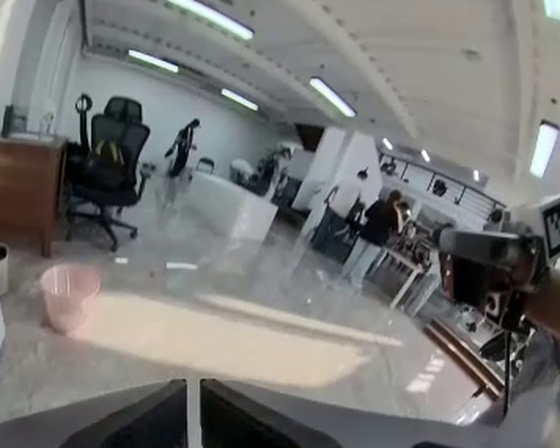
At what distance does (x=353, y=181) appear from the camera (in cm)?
536.1

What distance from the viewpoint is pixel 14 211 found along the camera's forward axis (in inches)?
32.77

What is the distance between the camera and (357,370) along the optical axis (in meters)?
1.648

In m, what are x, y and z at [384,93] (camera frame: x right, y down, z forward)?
(1.651, -1.943, 3.591)

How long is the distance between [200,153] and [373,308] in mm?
4880

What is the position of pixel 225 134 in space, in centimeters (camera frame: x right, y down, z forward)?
(-124.3, -228.5, 585.6)

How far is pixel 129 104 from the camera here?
1.743 meters

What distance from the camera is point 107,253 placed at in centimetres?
145.1

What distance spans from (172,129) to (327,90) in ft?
11.554

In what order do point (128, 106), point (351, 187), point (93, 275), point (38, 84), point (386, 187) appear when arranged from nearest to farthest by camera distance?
point (93, 275) → point (128, 106) → point (38, 84) → point (351, 187) → point (386, 187)

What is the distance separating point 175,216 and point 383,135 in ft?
13.898

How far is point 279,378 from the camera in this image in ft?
3.936

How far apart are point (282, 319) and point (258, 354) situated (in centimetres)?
52.4

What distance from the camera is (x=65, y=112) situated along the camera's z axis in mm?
3612

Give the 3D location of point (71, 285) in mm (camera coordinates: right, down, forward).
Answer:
(-988, 274, 818)

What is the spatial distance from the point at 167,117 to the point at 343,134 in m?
4.059

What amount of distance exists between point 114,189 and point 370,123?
4.896 m

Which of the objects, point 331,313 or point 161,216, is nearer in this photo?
point 331,313

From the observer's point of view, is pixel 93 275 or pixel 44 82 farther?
pixel 44 82

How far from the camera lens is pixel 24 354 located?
18.95 inches

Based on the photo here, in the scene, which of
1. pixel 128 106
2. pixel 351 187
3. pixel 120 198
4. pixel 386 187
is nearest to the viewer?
pixel 120 198

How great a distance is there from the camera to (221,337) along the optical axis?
127.4 centimetres

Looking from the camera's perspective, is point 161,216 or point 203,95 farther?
point 203,95
